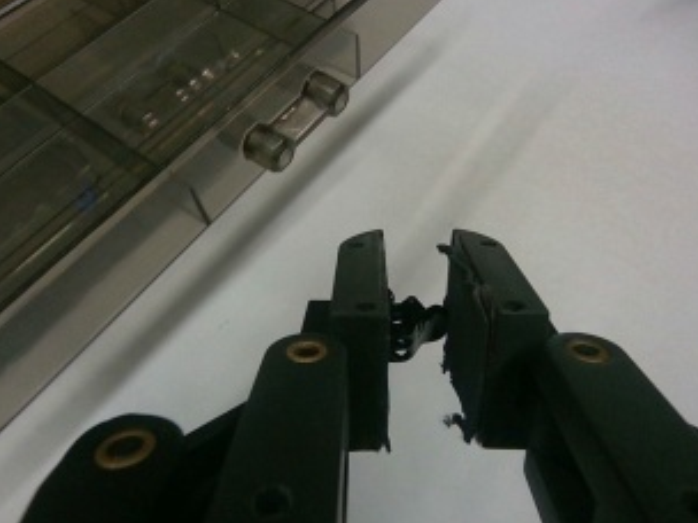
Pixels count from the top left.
[INFO] the surface at (127, 338) vs the surface at (646, 21) nearer: surface at (127, 338)
[INFO] the surface at (320, 86) range from camera (inches): 5.6
[INFO] 3D distance between the surface at (646, 21) and the surface at (83, 79) (inches): 11.4
[INFO] camera proximity the surface at (72, 262) vs the surface at (83, 79): surface at (72, 262)
[INFO] camera-to-surface at (561, 60) distance (inches): 10.3
